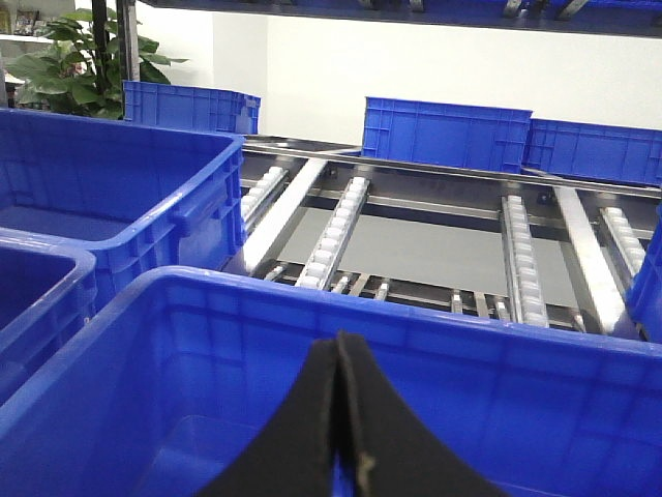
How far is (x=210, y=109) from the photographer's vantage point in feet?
5.95

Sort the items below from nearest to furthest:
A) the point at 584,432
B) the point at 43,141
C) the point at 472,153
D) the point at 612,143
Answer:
the point at 584,432 → the point at 43,141 → the point at 472,153 → the point at 612,143

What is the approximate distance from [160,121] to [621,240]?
153.0 centimetres

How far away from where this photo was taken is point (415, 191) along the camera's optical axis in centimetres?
105.3

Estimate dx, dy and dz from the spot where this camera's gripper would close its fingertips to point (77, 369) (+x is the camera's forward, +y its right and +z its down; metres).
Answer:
(0.213, -0.164, 0.053)

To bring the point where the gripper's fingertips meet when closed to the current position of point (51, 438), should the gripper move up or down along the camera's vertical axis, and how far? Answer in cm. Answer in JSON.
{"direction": "down", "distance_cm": 9.1}

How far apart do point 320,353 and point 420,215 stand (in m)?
0.96

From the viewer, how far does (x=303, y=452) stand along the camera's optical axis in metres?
0.07

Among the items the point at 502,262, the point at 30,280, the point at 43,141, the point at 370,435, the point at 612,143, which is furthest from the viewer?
the point at 612,143

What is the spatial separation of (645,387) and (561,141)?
1.46 m

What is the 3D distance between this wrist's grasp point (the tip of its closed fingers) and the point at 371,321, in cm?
27.3

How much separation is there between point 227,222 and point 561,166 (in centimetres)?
133.2

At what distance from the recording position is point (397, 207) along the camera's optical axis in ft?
3.43

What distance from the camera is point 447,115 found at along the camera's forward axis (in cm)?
138.3

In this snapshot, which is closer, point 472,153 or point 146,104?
point 472,153

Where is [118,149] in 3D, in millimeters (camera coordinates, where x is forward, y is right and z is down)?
(765, -312, -130)

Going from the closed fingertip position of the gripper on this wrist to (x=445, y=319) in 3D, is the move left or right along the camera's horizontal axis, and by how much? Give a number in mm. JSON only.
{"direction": "right", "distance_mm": 83}

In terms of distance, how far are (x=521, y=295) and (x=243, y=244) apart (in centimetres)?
39.6

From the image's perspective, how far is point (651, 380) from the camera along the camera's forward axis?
0.36 metres

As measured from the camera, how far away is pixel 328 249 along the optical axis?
789mm

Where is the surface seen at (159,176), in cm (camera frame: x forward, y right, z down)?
(76.8, -25.2, -9.0)

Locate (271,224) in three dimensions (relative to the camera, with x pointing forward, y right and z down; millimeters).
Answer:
(808, -89, -20)

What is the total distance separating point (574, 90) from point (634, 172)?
488 millimetres

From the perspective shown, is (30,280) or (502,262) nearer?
(30,280)

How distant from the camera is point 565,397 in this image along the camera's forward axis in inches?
14.92

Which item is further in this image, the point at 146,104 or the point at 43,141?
the point at 146,104

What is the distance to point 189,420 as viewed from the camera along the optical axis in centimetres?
48.0
